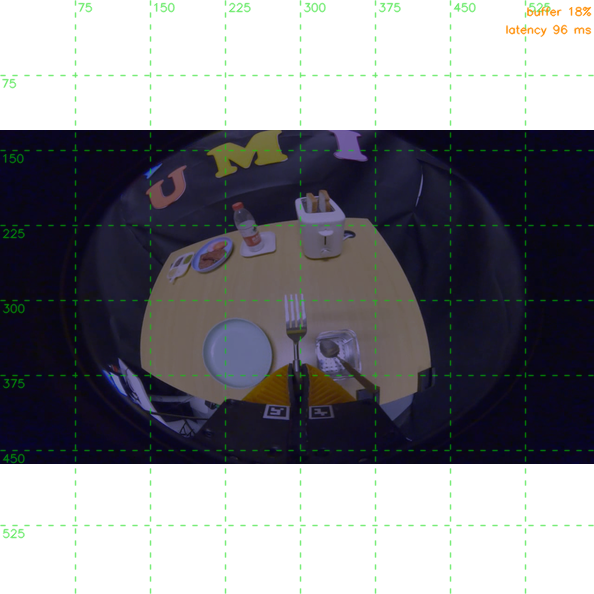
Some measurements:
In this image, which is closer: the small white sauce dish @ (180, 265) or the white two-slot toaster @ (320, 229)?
The white two-slot toaster is closest.
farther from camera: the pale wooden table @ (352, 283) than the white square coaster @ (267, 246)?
no
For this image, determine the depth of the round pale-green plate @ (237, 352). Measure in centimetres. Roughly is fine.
I'd say 33 cm.
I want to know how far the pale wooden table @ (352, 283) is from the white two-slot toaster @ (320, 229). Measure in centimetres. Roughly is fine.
Approximately 19 cm.
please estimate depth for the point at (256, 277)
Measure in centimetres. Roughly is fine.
Estimated at 45 cm.
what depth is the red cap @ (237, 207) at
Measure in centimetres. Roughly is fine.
I'd say 30 cm.
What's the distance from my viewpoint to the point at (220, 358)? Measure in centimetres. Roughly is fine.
I'd estimate 32 cm.
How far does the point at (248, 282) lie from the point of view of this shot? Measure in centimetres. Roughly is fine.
Somewhere near 44 cm.
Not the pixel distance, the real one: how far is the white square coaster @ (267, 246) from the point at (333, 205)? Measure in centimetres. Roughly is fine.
About 29 cm, straight-line.
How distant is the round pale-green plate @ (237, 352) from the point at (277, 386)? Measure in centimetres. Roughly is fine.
Looks like 29 cm.
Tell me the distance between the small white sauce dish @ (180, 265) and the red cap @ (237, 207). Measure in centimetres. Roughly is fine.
45 cm
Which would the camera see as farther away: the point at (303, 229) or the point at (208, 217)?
I'd go with the point at (208, 217).
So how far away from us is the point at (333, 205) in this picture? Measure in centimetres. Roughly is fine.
It's 34 cm away.
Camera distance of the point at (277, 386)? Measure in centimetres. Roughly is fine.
About 9 cm.
